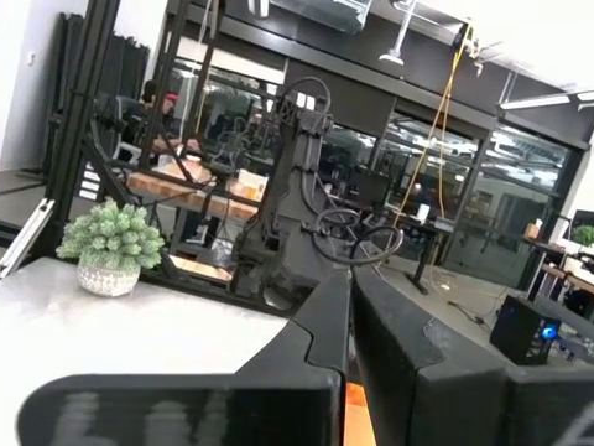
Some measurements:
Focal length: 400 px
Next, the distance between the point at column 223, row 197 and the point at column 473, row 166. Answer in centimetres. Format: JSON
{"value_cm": 359.3}
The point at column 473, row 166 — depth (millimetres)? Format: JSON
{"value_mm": 4360}
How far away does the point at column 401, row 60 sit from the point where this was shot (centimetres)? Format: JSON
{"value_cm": 403.2}
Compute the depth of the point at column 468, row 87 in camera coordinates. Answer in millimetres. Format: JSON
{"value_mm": 4176}
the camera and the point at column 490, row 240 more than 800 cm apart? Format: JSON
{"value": false}
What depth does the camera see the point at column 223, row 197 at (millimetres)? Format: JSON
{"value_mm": 1583}
